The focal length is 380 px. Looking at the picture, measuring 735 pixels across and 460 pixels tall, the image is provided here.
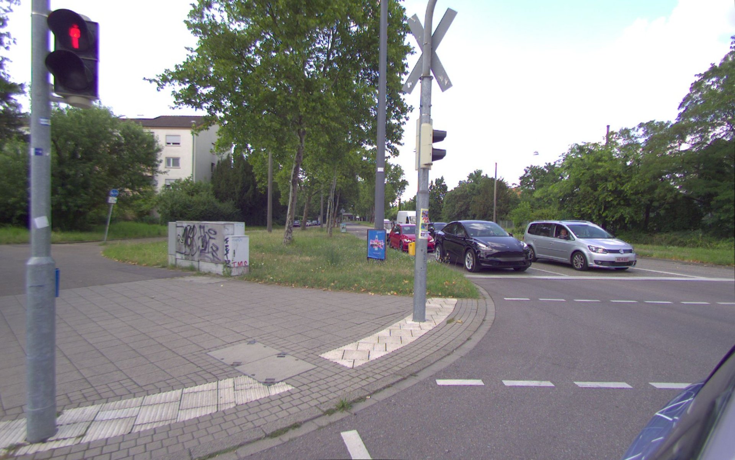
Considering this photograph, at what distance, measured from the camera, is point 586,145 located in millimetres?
33889

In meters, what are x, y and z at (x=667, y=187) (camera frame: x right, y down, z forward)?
(21.53, -2.57, 26.84)

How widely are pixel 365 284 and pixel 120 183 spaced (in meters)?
24.5

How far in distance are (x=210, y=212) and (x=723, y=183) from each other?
43720mm

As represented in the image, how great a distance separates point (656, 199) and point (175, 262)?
118 ft

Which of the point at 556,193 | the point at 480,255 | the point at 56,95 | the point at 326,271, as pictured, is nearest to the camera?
the point at 56,95

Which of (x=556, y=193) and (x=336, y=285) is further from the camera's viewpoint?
(x=556, y=193)

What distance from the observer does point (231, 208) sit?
47.4 m

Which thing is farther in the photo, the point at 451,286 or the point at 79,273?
the point at 79,273

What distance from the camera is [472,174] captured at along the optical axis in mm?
75007

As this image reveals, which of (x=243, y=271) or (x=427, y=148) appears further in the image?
(x=243, y=271)

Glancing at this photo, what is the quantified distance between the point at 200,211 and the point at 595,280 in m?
38.0

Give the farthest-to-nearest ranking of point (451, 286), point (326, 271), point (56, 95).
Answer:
point (326, 271)
point (451, 286)
point (56, 95)

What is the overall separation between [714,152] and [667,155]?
2.35m

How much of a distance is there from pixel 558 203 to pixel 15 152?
4227cm

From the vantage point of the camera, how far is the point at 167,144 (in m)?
49.2

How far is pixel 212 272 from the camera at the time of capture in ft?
35.2

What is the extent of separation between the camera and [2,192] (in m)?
22.9

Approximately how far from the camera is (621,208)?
30.6 metres

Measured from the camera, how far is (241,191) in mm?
49675

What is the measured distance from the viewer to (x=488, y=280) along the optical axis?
994 cm

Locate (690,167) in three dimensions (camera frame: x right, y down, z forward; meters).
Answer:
(21.29, -3.63, 24.71)

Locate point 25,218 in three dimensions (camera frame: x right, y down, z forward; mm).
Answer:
(-24831, -487, 27994)
